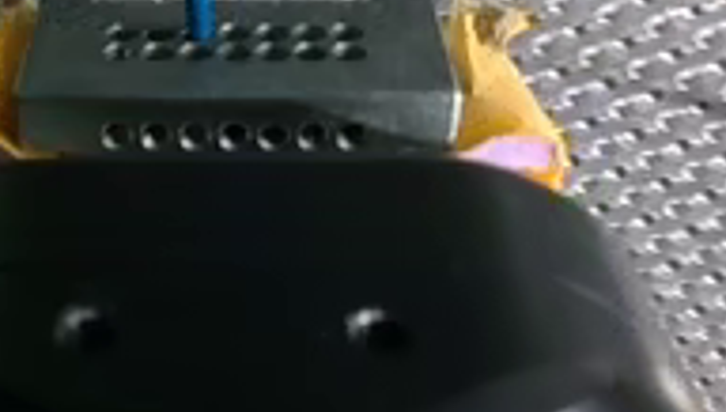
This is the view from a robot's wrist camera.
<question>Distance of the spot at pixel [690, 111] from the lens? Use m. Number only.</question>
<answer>0.504</answer>
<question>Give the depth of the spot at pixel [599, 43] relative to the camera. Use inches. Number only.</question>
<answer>19.2</answer>
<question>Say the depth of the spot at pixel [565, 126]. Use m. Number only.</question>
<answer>0.510</answer>
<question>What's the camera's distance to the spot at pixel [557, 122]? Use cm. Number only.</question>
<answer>51.0</answer>
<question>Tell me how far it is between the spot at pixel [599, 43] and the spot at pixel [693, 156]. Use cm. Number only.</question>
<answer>7.0</answer>
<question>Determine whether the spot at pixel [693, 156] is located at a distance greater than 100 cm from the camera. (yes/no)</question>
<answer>no</answer>
